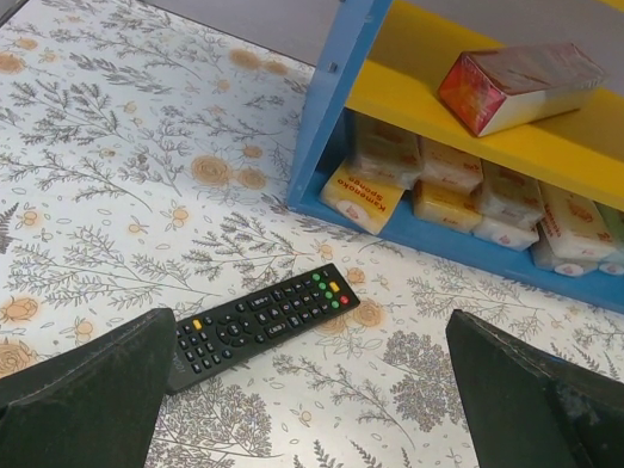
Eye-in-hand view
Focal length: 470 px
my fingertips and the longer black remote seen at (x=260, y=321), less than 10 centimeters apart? no
